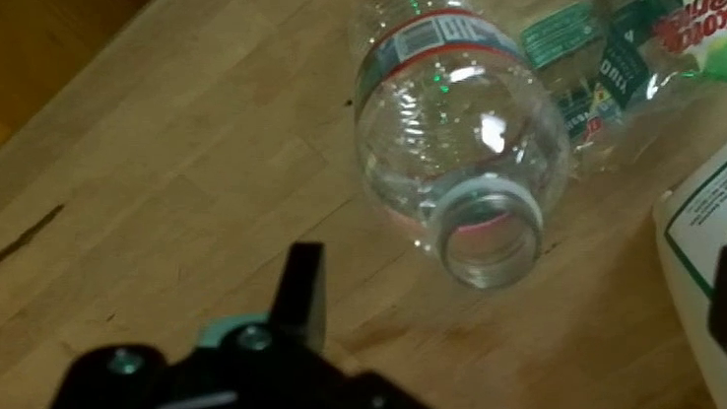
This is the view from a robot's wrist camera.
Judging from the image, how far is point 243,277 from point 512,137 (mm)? 250mm
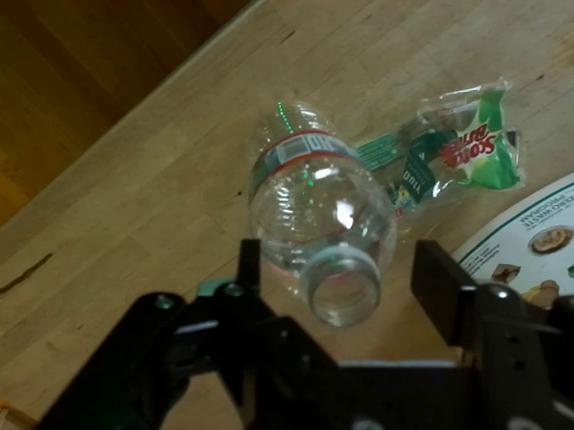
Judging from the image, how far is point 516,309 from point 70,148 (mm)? 1263mm
